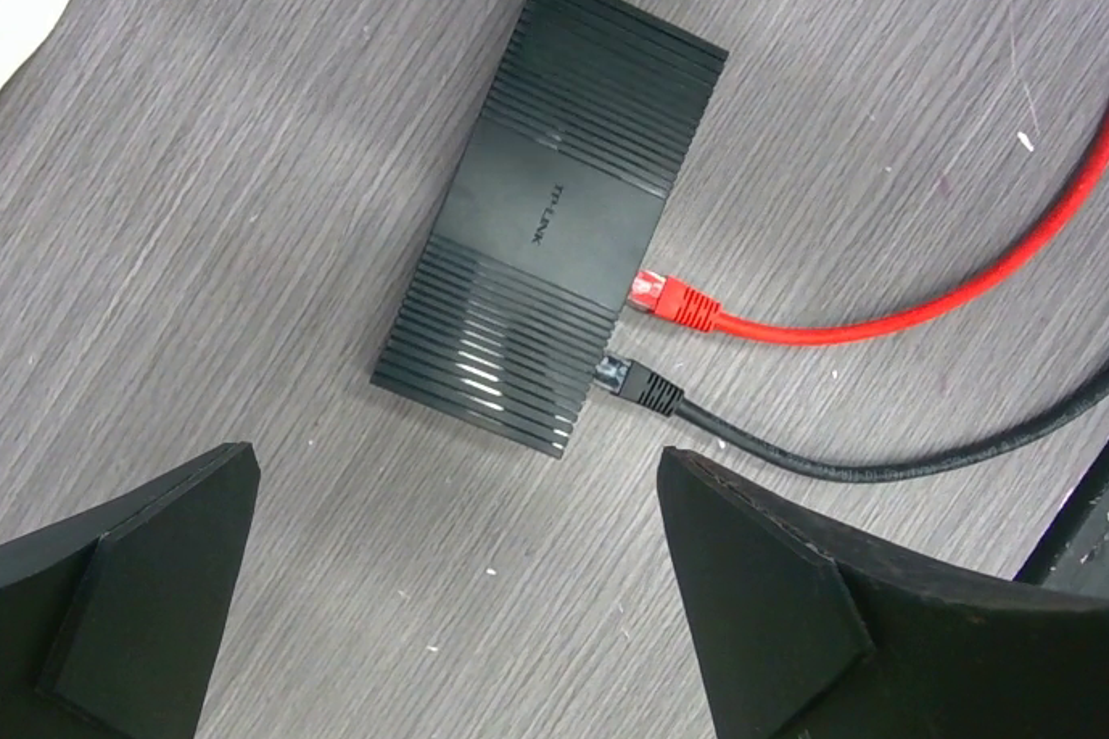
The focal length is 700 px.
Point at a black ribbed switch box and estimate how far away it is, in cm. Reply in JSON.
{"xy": [551, 210], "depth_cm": 21.5}
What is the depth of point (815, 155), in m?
0.248
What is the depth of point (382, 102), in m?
0.234
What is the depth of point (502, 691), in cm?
25.1
